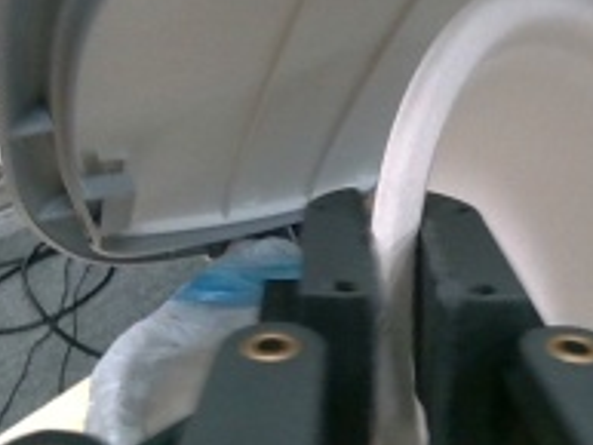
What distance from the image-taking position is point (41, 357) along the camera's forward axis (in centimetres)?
144.8

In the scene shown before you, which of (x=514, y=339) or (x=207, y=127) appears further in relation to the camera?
(x=207, y=127)

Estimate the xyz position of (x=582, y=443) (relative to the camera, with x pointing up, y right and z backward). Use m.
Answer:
(-0.020, 0.026, -0.058)

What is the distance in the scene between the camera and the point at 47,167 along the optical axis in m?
0.15

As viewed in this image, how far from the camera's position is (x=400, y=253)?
0.337 feet

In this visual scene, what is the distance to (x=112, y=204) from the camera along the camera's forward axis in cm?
17.0

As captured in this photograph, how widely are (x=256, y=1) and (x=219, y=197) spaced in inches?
3.54

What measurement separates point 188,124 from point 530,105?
0.09 metres

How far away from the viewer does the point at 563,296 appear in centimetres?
19.9

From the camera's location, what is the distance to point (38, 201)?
0.17 metres

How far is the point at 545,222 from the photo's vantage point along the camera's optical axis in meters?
0.19

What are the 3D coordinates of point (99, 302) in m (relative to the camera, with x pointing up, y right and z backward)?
(-0.191, -0.463, -1.606)

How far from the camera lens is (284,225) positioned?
9.46 inches

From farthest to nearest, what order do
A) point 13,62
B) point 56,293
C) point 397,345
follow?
point 56,293
point 13,62
point 397,345

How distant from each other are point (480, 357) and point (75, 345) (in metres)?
1.50

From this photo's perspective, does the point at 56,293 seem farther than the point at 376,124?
Yes

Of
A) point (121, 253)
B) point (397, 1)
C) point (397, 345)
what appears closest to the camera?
point (397, 345)

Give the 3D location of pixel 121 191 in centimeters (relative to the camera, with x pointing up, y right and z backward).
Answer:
(0.7, -4.2, -16.6)

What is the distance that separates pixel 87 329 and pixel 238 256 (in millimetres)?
1378

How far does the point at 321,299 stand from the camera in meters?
0.08

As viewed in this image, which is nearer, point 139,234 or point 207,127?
point 207,127

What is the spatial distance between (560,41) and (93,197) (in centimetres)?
12.3

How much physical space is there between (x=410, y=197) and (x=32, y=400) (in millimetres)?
1401
